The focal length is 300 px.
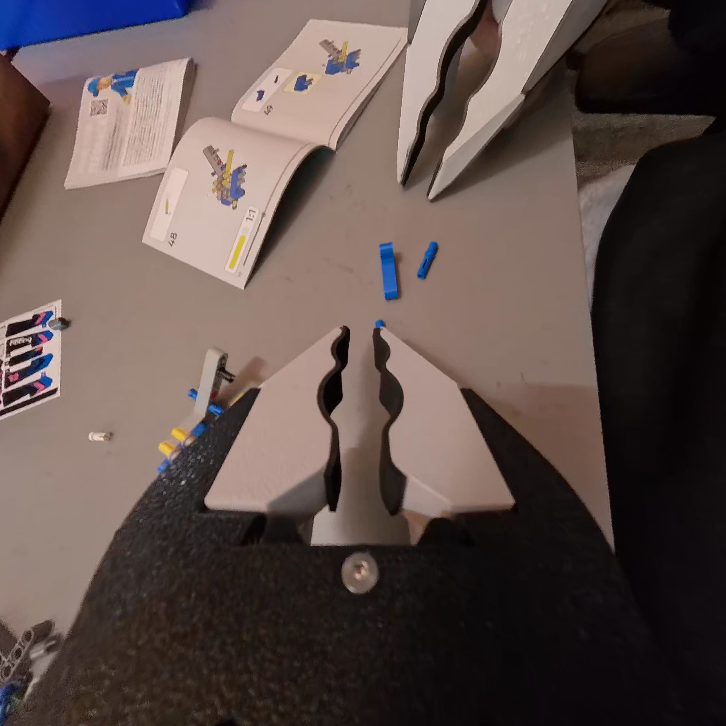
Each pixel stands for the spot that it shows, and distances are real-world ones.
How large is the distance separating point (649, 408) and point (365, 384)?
0.454 ft

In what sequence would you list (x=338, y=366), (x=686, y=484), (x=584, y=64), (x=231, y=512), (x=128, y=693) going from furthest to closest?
1. (x=584, y=64)
2. (x=686, y=484)
3. (x=338, y=366)
4. (x=231, y=512)
5. (x=128, y=693)

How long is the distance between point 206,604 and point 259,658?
0.038 feet

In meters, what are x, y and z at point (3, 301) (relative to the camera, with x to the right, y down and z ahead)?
(-0.282, -0.048, 0.239)

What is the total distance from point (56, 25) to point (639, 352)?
0.634m

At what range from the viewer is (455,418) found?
86 mm

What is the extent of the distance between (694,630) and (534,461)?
126 millimetres

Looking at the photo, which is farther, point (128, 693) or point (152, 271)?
point (152, 271)

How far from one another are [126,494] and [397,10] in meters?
0.425

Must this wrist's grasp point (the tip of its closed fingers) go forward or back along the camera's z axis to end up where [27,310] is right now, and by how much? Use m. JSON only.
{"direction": "forward", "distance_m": 0.079}

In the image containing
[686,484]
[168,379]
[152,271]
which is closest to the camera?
[686,484]

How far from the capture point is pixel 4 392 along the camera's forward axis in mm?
212

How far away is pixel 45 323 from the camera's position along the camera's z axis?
224 mm

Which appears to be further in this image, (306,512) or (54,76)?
(54,76)

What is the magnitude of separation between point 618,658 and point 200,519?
7.2cm

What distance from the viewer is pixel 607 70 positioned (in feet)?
0.812

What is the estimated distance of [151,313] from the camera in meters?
0.211

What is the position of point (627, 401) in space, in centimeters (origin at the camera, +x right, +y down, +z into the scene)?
(13.1, 1.9, 15.1)

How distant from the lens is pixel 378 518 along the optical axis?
0.149 metres

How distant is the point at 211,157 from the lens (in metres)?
0.218

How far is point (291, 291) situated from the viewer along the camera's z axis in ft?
0.649

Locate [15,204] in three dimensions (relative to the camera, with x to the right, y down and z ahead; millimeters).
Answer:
(-312, -142, 273)

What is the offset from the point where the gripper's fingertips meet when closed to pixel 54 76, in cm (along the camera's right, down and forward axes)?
(-33.3, -29.4, 17.6)

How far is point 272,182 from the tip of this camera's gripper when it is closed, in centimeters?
13.0

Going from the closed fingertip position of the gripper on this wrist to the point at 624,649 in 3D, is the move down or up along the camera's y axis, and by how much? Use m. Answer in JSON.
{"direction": "down", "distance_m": 0.057}

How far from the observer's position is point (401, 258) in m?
0.191

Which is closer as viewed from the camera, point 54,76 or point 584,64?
point 584,64
